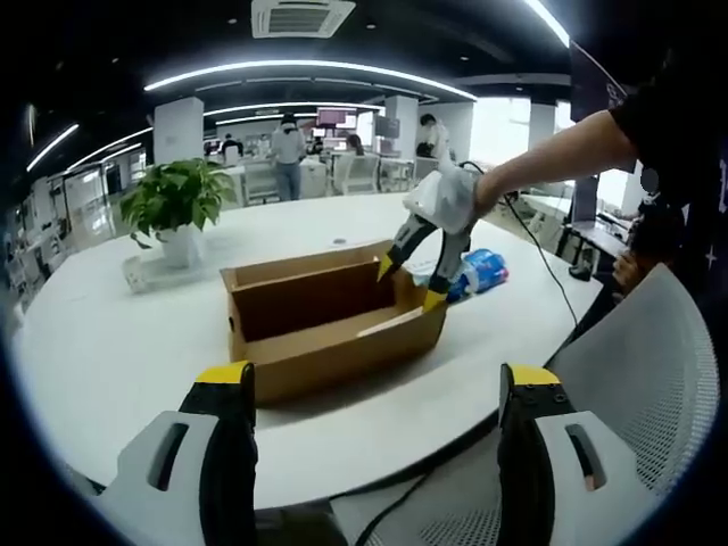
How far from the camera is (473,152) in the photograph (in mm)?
5480

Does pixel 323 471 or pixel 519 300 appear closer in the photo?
pixel 323 471

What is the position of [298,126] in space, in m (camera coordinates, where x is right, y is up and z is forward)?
(-0.943, 1.754, 2.580)

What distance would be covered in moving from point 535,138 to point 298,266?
590.3cm

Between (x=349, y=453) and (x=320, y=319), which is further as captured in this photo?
(x=320, y=319)

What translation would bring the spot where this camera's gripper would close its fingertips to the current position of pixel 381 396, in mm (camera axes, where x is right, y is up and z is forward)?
(13, -124, 166)

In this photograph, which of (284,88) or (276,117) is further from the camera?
(276,117)

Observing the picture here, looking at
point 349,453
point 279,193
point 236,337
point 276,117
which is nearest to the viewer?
point 349,453

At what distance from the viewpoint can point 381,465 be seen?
0.664 ft

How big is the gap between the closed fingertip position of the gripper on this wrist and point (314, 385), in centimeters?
19.7

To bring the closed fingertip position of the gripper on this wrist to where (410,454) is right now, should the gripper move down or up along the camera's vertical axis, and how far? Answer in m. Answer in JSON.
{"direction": "down", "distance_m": 0.168}

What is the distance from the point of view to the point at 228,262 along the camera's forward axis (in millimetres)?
579

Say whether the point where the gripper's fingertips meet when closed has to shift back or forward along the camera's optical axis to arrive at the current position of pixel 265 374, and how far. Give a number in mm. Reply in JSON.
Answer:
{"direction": "forward", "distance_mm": 107}

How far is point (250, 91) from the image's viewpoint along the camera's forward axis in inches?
167.34

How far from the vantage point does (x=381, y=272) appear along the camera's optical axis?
37.8 centimetres

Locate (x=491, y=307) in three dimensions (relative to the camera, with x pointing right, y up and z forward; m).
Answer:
(0.252, -0.088, 0.466)

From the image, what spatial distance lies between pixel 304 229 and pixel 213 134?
6668 mm

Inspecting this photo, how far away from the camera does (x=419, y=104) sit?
616.2cm

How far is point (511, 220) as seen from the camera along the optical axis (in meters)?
3.755

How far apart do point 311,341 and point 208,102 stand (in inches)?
278.02

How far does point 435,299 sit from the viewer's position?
32.3cm

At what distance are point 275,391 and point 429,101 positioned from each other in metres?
7.879

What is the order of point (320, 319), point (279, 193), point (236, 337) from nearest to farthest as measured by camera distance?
1. point (236, 337)
2. point (320, 319)
3. point (279, 193)

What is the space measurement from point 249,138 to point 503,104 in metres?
6.673

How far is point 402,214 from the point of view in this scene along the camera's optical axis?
1.007m

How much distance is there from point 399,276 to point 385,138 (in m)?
4.030

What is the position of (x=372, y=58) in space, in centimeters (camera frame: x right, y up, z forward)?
(-1.9, 408.7, 345.3)
